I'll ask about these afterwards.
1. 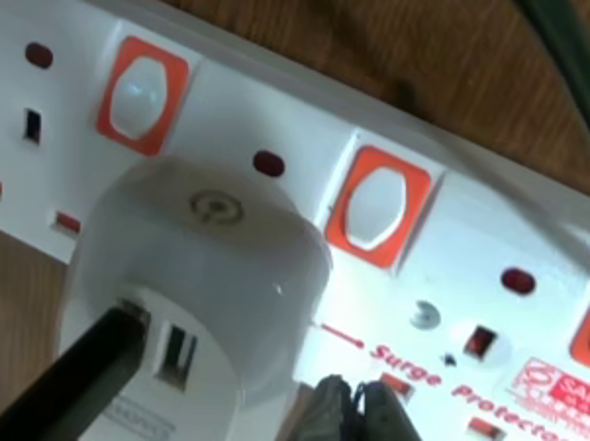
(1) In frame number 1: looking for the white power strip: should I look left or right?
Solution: Right
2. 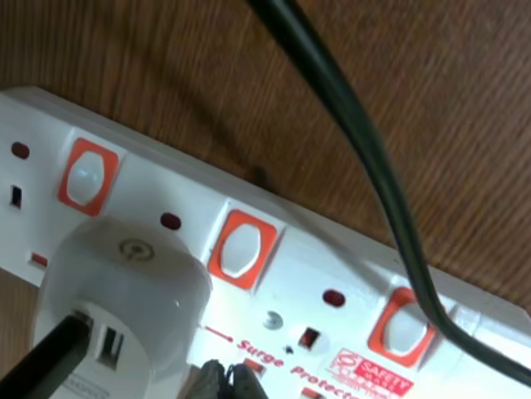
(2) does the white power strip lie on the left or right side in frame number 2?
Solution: Right
